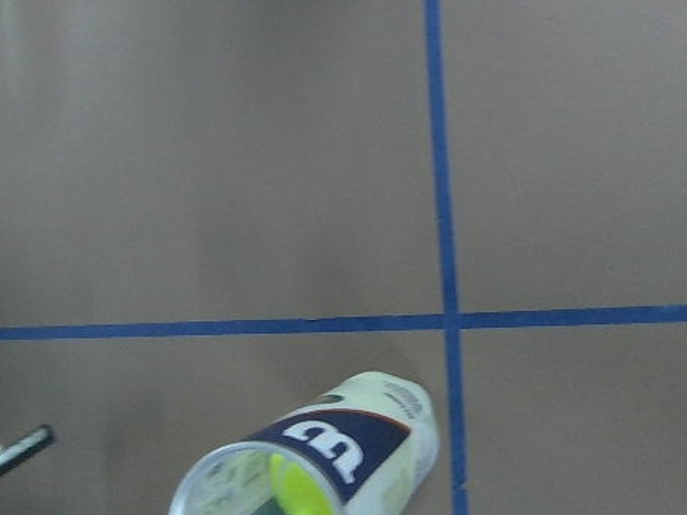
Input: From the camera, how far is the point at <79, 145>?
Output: about 54.5 cm
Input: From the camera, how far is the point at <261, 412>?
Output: about 49.8 cm
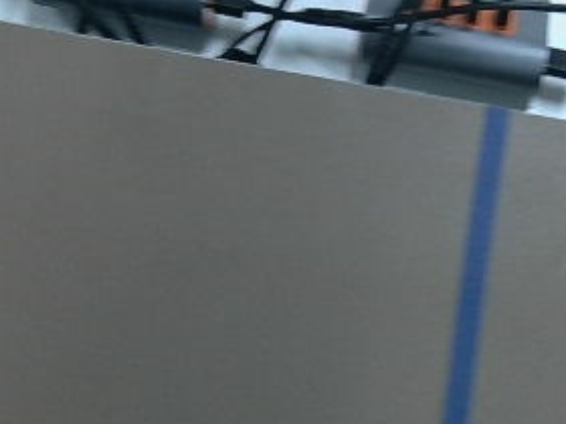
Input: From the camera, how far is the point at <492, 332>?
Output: about 35.6 cm
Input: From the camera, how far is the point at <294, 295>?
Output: about 36.5 cm
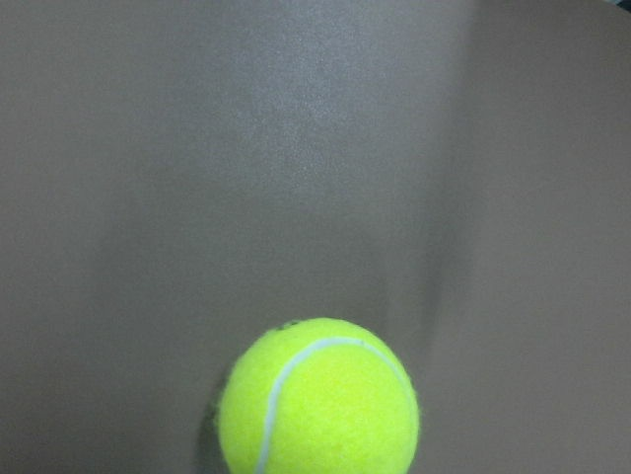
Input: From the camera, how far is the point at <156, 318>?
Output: about 18.7 cm
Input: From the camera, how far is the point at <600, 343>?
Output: about 23.0 cm
